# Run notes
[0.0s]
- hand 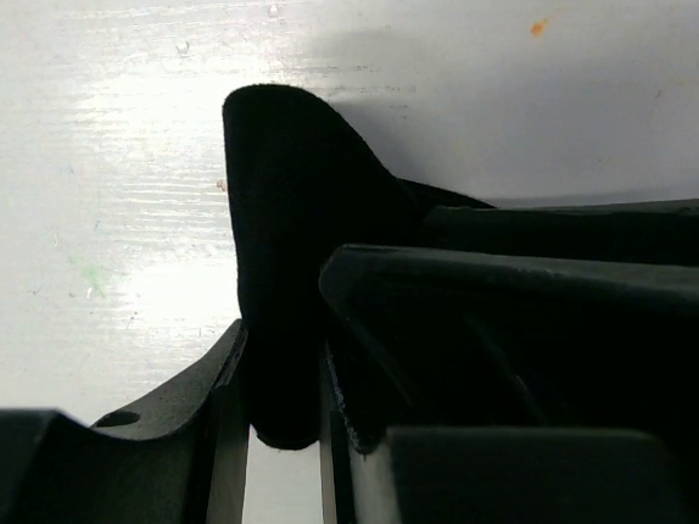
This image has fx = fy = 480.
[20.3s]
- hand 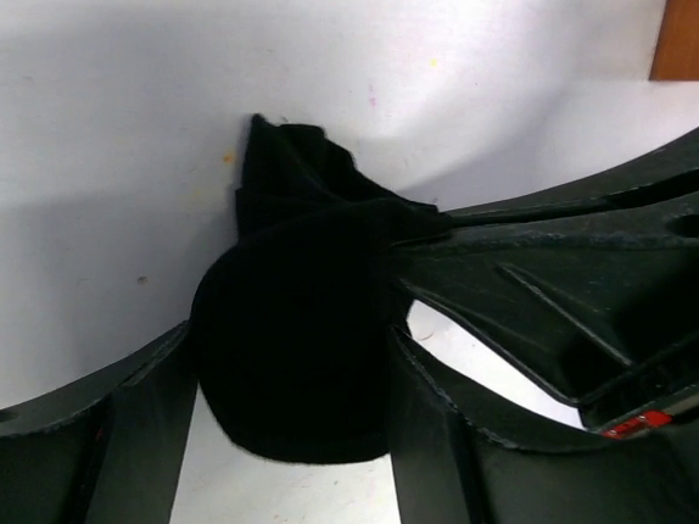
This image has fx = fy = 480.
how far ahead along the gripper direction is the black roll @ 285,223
1.3 centimeters.

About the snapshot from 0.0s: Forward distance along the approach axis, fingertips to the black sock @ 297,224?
1.3 centimeters.

